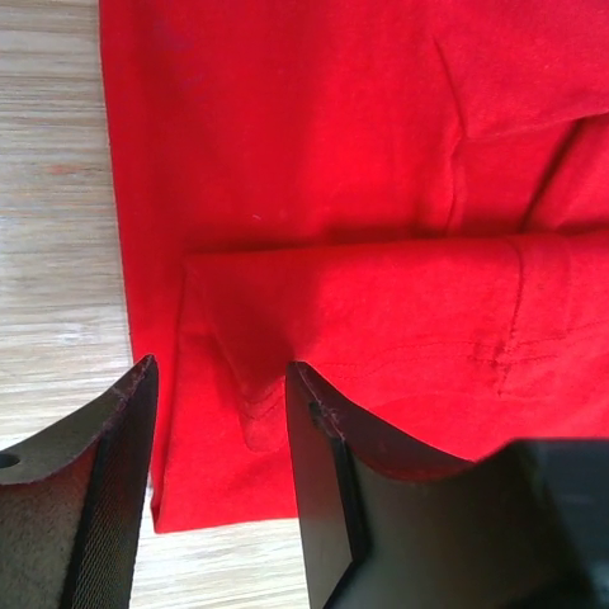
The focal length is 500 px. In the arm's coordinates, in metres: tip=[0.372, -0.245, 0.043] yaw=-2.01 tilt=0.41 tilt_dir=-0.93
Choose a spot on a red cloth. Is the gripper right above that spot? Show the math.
Red cloth: pixel (382, 193)
Spot straight below the gripper: (220, 355)
Error right in the picture ~ 0.054 m
Error up in the picture ~ 0.045 m
Picture right, in the arm's axes = (cos(yaw), sin(yaw)) = (cos(-2.01), sin(-2.01)) = (-0.425, -0.905)
Picture up, in the arm's axes = (-sin(yaw), cos(yaw)) = (0.905, -0.425)
Move = error right * picture right + error up * picture up = 0.054 * (-0.425, -0.905) + 0.045 * (0.905, -0.425) = (0.018, -0.068) m
Goal = tip + move = (0.372, -0.245) + (0.018, -0.068) = (0.390, -0.313) m
Distance to move = sqrt(0.018**2 + (-0.068)**2) = 0.070 m
Lined up (within 0.02 m)? 0.070 >= 0.02, so no
